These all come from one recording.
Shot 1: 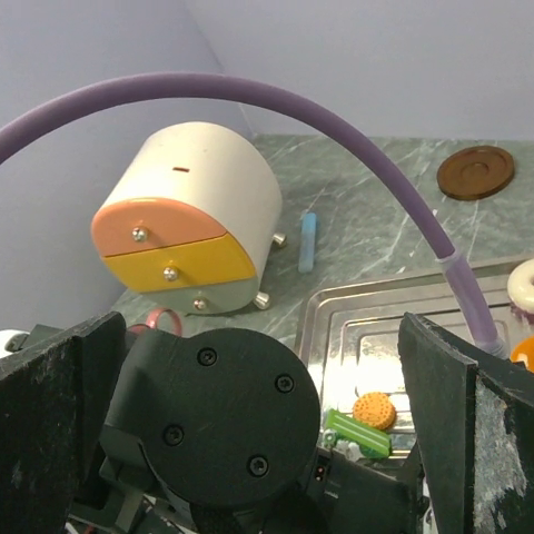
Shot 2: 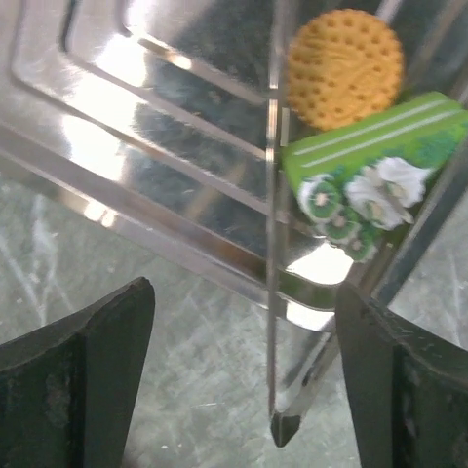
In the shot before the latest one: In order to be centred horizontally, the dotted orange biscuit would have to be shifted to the left.
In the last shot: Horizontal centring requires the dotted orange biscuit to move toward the left.
